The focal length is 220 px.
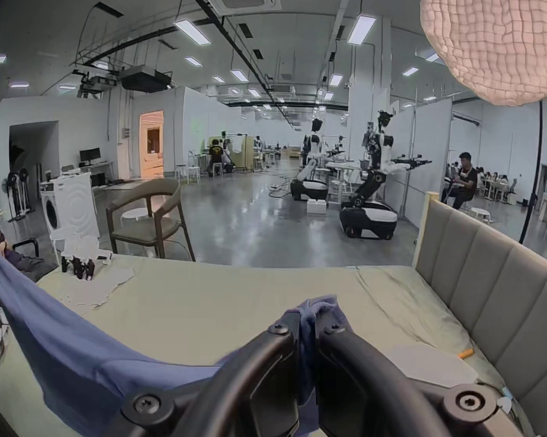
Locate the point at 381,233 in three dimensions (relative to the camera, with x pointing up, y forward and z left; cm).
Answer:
(-18.1, 237.2, -126.2)

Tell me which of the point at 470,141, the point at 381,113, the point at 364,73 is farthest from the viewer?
the point at 470,141

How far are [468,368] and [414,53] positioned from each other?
7.975 meters

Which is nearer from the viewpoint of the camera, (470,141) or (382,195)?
(382,195)

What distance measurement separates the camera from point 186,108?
618.2 cm

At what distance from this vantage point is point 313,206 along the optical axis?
3.422 meters

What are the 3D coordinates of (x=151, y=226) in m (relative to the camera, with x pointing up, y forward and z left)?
(-0.058, 1.578, 0.954)

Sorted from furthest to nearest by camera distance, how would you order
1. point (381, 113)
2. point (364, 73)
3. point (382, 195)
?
point (364, 73), point (382, 195), point (381, 113)

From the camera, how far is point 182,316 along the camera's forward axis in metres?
0.695

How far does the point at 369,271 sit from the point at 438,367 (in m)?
0.601

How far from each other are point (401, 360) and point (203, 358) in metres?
0.530

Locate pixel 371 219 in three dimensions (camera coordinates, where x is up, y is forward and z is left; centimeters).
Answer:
(-0.8, 233.0, -110.5)

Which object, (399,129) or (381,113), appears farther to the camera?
(399,129)

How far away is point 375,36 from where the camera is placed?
165.51 inches

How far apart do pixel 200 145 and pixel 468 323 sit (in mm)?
7819

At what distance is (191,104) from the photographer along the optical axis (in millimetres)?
6357

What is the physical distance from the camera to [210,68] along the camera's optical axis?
21.152ft

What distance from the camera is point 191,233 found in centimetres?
273.0

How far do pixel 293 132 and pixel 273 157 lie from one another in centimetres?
110.6

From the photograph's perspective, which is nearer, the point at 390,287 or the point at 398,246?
the point at 390,287

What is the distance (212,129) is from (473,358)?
798.6 centimetres

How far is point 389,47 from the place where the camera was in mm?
4217

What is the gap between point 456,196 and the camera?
2.801 metres
